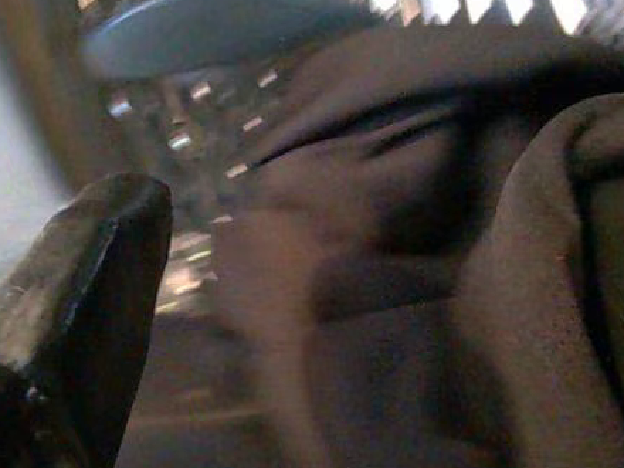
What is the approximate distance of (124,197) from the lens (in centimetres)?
8.1

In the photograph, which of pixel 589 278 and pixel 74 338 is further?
pixel 589 278

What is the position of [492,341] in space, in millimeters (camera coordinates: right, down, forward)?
(28, 17, 92)

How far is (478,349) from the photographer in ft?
0.306

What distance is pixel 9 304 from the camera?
58mm

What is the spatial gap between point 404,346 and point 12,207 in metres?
0.191

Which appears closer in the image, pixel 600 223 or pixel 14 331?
pixel 14 331

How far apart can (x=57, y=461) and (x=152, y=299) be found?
1.01 inches

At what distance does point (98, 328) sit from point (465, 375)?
58 millimetres

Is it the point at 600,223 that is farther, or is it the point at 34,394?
the point at 600,223

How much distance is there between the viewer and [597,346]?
3.34 inches

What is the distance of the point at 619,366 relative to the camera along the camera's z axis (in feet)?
0.267

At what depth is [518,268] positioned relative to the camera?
8.9cm

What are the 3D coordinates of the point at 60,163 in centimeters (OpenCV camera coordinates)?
(-11.6, -3.3, 25.8)

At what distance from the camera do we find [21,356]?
0.055 meters

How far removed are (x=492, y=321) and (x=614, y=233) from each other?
0.072 feet

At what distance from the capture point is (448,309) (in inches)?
3.90

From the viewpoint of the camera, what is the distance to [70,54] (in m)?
0.302

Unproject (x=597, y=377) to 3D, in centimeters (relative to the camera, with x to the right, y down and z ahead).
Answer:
(3.9, 2.0, 8.1)

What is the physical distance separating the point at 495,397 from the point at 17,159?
8.54 inches
